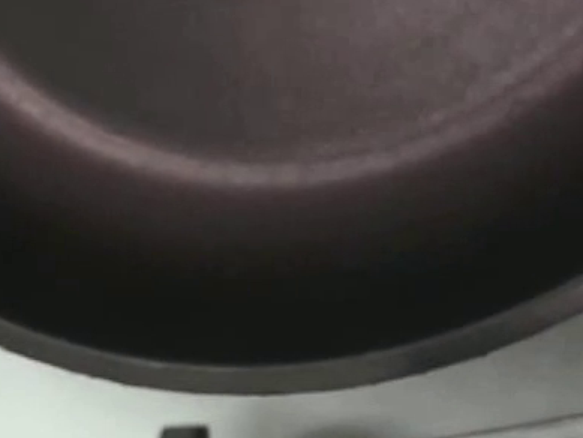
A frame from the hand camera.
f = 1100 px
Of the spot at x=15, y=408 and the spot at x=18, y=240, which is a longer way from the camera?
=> the spot at x=15, y=408
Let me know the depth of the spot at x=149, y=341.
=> about 0.242 metres
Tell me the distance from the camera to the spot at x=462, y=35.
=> about 0.252 metres
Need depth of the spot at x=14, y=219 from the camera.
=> about 0.274 metres
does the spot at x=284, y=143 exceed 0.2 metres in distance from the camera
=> yes
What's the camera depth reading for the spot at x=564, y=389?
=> about 0.259 metres
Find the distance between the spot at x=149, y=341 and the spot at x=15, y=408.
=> about 0.104 metres
